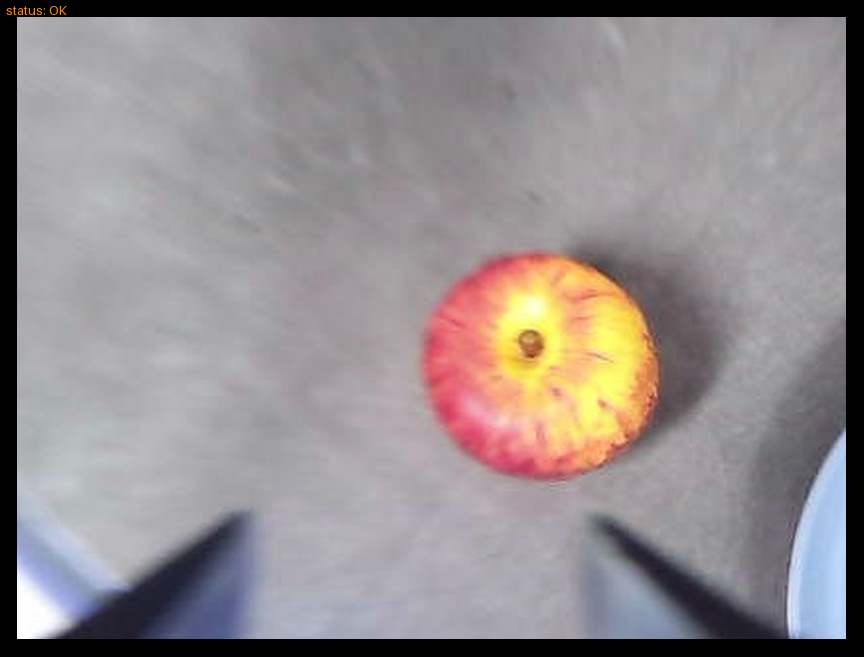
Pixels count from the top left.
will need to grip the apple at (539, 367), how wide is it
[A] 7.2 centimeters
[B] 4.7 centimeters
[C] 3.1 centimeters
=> A
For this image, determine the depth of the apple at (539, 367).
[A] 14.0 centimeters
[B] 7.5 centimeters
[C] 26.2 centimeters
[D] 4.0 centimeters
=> C
